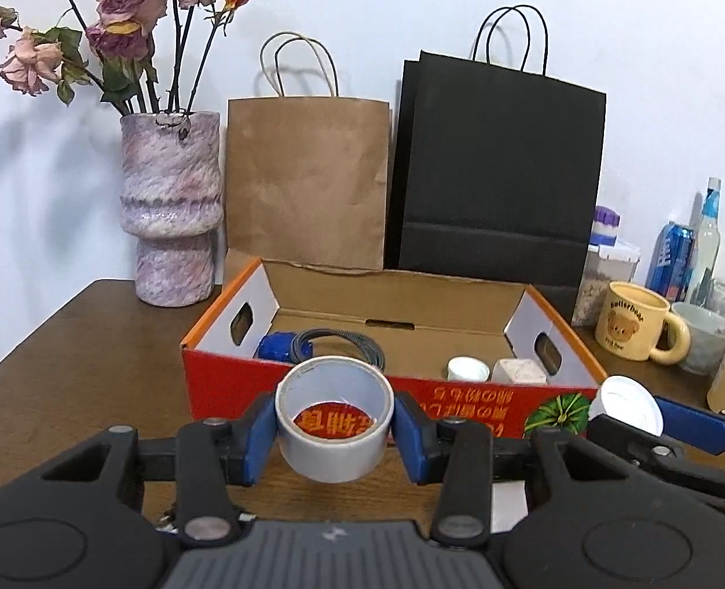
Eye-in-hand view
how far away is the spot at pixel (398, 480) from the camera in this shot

approximately 29.2 cm

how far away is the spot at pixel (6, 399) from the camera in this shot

approximately 29.2 cm

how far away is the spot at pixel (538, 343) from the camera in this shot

approximately 44.1 cm

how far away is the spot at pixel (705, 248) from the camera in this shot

approximately 61.7 cm

